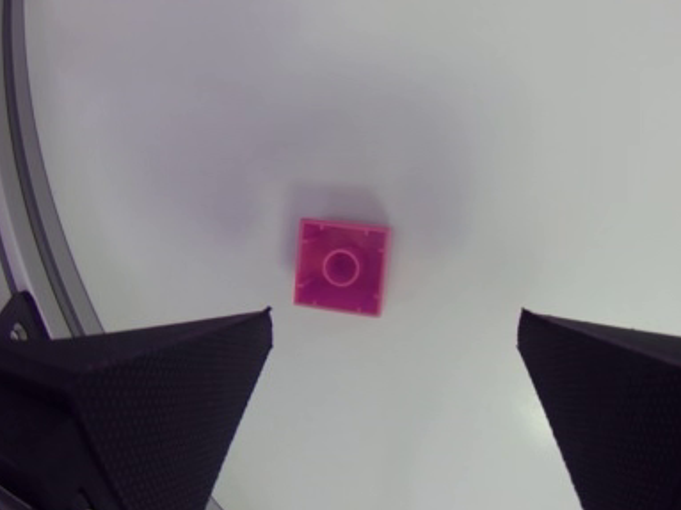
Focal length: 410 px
the pink brick at (x=342, y=247) breadth: 3.1 cm.
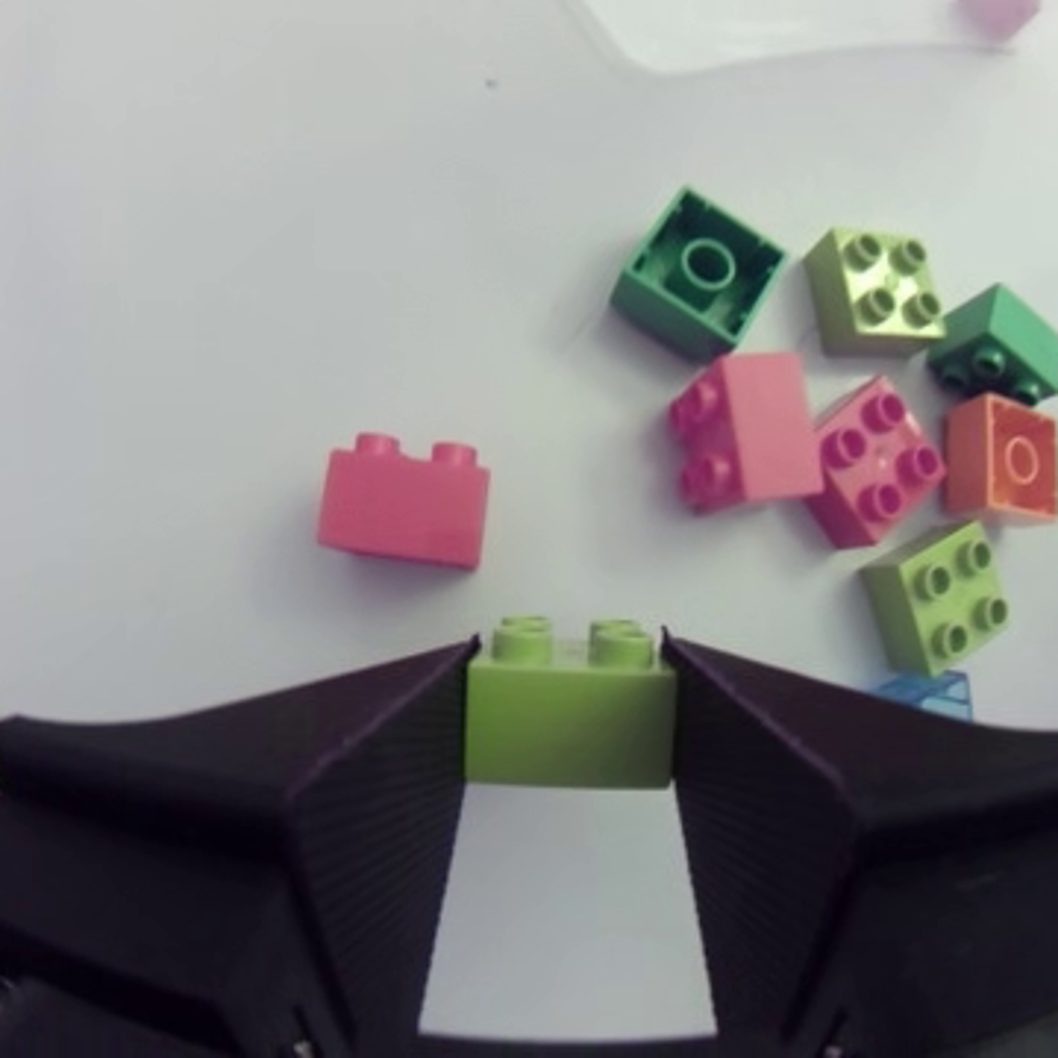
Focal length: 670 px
the red plastic brick at (x=404, y=504) breadth: 1.9 cm.
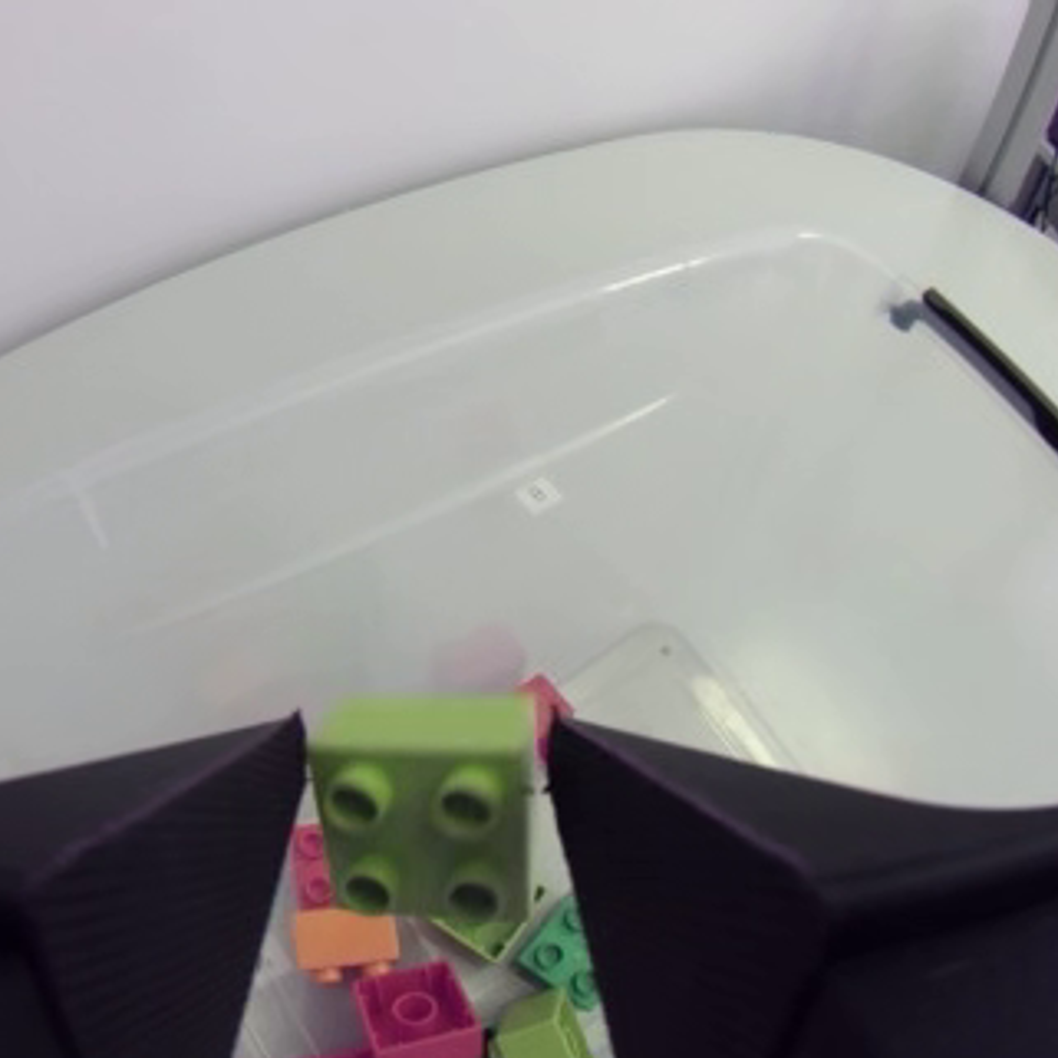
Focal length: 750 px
the green brick at (x=423, y=772) breadth: 2.9 cm.
